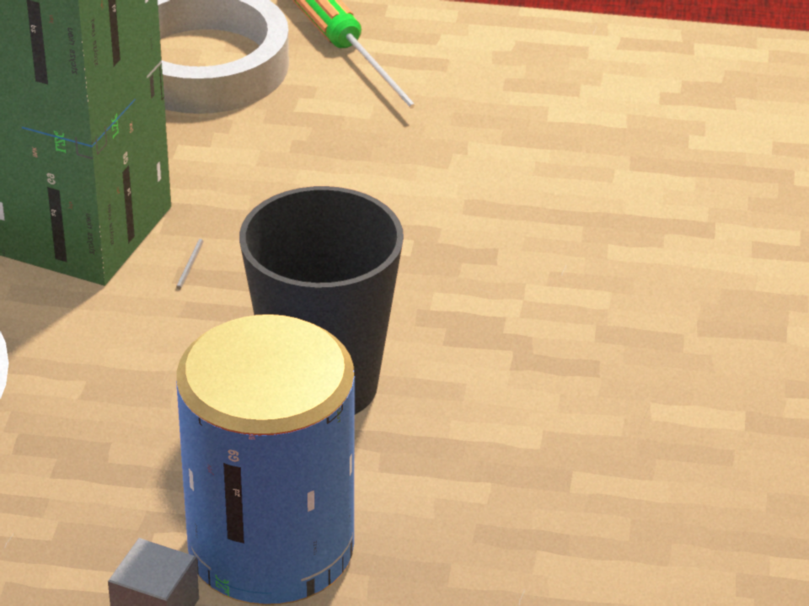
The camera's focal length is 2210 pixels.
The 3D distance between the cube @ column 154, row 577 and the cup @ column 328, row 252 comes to 20.0 cm.
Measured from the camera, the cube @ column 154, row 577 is 93.8 cm away.
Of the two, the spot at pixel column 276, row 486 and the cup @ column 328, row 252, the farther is the cup @ column 328, row 252.
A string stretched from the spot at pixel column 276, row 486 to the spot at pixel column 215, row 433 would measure 3.6 cm.
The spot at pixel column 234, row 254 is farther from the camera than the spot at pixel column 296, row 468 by 24.3 cm.
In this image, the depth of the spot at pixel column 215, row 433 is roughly 90.1 cm.
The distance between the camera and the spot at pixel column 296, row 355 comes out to 92.5 cm.
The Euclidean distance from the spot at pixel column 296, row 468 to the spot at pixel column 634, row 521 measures 18.1 cm.
